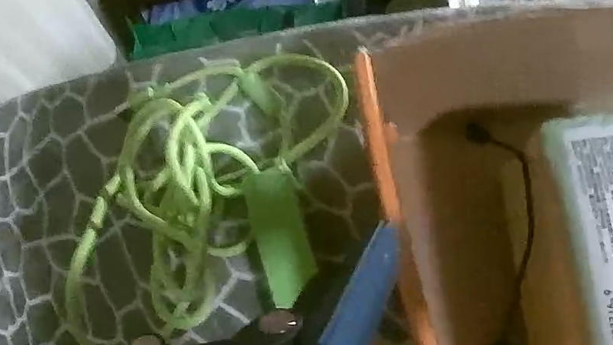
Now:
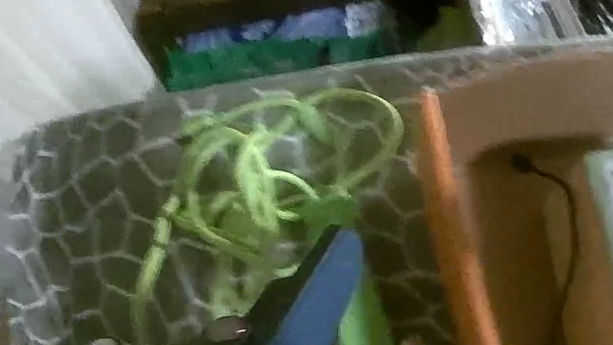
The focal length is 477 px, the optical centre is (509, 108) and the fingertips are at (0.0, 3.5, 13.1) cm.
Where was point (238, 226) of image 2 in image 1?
[175, 203]
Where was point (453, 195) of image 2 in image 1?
[400, 167]
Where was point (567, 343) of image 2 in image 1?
[527, 330]
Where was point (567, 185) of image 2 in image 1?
[525, 157]
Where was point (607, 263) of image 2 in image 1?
[566, 243]
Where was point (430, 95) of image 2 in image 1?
[362, 56]
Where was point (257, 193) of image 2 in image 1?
[194, 168]
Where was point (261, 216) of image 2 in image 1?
[196, 192]
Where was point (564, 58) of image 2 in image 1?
[523, 18]
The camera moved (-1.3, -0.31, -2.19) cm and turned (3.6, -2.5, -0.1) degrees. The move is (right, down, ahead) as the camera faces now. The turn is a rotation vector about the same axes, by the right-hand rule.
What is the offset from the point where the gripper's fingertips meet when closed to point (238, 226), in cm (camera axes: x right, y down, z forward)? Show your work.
In image 1: (175, 203)
Lens distortion: too large to triangulate
Depth ~ 21.6 cm
Right of the camera ~ -14.3 cm
Down from the camera ~ 6.2 cm
Offset = (right, down, depth) - fingertips = (-14.3, 6.2, 21.6) - (0.0, 3.5, 13.1) = (-14.3, 2.7, 8.5) cm
Would the fingertips close on that exact spot? no
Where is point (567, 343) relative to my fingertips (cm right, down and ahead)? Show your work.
In image 1: (527, 330)
Lens distortion: too large to triangulate
Depth ~ 22.2 cm
Right of the camera ~ 3.0 cm
Down from the camera ~ 12.1 cm
Offset = (right, down, depth) - fingertips = (3.0, 12.1, 22.2) - (0.0, 3.5, 13.1) = (3.0, 8.6, 9.1) cm
Would the fingertips close on that exact spot? no
